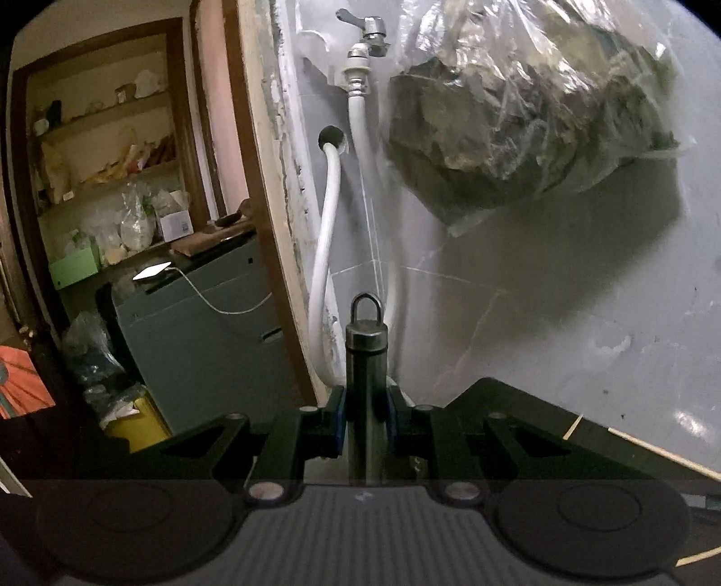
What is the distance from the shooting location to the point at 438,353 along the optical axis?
0.545 m

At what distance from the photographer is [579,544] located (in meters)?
0.036

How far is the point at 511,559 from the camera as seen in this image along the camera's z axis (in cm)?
3.6

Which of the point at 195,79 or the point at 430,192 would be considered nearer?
the point at 430,192

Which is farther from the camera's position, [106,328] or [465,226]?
[106,328]

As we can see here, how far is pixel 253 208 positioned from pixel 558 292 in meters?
0.514

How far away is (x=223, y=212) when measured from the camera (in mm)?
1398

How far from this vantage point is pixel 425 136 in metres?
0.209

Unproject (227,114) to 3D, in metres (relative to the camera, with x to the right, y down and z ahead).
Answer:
(-0.528, -0.772, 1.062)

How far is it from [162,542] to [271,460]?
32 millimetres

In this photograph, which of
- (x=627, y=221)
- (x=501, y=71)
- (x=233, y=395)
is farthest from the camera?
(x=233, y=395)

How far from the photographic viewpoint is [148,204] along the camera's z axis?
1.340 meters

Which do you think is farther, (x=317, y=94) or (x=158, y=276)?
(x=158, y=276)

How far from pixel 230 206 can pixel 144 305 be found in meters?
0.764

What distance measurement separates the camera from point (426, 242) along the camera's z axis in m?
0.474

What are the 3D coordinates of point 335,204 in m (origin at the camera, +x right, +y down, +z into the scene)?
(-0.035, -0.137, 0.412)

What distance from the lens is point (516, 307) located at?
1.273 ft

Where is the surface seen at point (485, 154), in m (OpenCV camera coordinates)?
(0.083, -0.107, 0.199)

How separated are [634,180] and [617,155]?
0.089 metres

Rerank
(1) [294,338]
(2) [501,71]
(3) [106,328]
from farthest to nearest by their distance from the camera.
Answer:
(3) [106,328] > (1) [294,338] > (2) [501,71]

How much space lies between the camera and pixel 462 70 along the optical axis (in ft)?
0.550

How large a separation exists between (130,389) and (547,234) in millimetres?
1464

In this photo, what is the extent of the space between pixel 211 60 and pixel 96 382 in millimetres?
1435
